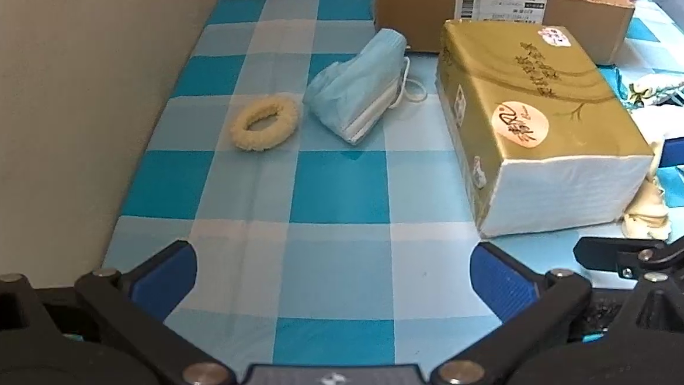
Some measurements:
Rotate the picture 90 degrees anticlockwise: which edge, bottom or top, is the gold tissue pack now closer to?
Answer:
Top.
Should a rope on the gold tissue pack be pulled rightwards to centre it in the frame?
Answer:
No.
If a claw at its widest opening fit the gold tissue pack with no room to spare, could it pick up the cream scrunchie?
Answer:
Yes.
